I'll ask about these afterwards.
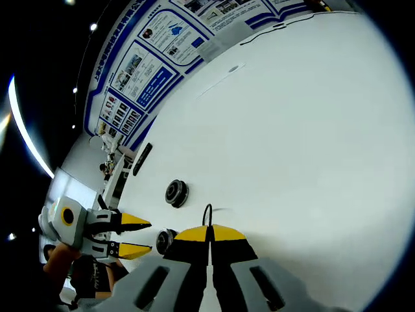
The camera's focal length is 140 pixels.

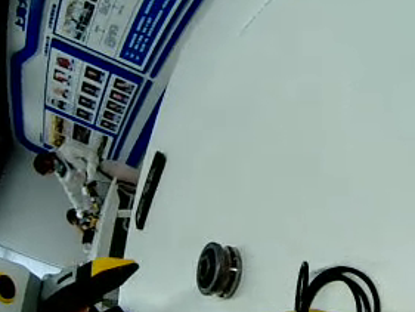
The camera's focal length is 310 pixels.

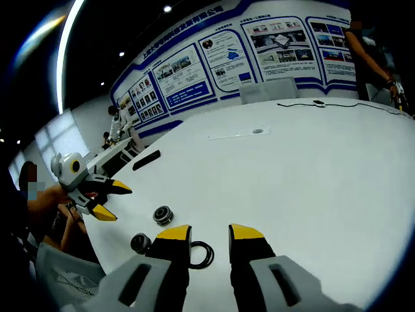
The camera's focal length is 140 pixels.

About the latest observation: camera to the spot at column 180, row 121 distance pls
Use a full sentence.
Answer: The spot at column 180, row 121 has a depth from the camera of 106.7 inches.
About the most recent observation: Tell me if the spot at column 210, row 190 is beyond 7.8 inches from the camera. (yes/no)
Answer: yes
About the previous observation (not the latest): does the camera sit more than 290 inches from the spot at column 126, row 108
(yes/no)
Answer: no
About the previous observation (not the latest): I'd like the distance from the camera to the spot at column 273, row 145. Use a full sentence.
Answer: Along the camera's viewing axis, the spot at column 273, row 145 is 9.3 inches out.
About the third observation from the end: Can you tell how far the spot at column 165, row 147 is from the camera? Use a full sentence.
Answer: The scene depth at the spot at column 165, row 147 is 15.9 inches.
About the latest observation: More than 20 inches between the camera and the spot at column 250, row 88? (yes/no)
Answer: yes
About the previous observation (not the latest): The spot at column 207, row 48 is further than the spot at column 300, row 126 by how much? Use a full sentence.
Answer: With the spot at column 300, row 126 set to zero depth, the spot at column 207, row 48 sits at 18.6 inches.
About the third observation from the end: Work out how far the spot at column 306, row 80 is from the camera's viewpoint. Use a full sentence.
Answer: The estimated depth of the spot at column 306, row 80 from the camera is 5.8 inches.
